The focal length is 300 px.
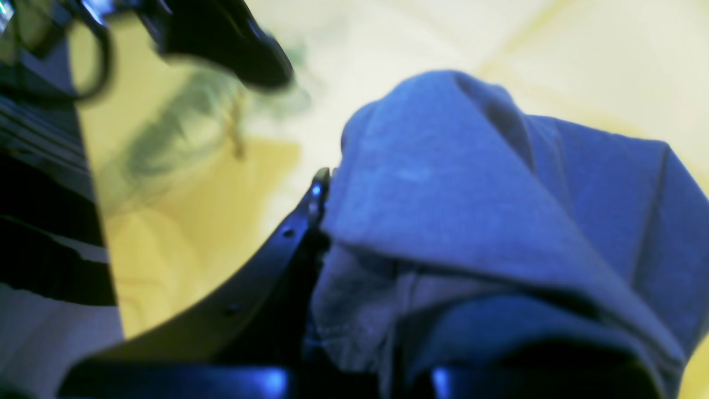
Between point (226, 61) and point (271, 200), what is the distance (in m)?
0.12

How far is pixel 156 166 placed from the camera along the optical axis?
32.3cm

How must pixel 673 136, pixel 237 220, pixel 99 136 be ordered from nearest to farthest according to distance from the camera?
pixel 673 136 < pixel 237 220 < pixel 99 136

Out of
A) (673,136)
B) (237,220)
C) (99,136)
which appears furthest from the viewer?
(99,136)

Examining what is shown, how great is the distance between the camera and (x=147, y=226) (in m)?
0.30

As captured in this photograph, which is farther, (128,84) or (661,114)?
(128,84)

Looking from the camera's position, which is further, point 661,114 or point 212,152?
point 212,152

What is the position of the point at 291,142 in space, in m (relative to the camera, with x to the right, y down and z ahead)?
(-0.060, -0.053, 0.281)

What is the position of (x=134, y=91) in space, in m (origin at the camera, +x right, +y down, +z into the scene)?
(-0.283, -0.140, 0.386)

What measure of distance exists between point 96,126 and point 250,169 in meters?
0.26

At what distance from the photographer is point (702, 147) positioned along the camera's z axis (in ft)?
0.61

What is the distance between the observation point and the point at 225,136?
1.015ft

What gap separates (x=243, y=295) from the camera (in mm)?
62

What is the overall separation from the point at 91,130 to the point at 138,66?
0.10m

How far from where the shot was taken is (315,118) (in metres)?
0.28

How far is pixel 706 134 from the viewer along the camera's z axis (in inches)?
7.43

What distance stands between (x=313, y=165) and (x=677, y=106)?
0.860 feet

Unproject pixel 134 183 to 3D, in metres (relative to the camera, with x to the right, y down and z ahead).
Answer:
(-0.237, -0.018, 0.324)

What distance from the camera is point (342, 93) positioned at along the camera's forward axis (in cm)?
28.5

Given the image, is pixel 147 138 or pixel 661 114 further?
pixel 147 138

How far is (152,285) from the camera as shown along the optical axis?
269 millimetres

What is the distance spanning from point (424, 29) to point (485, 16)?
5.4cm

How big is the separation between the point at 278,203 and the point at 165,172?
0.15 m
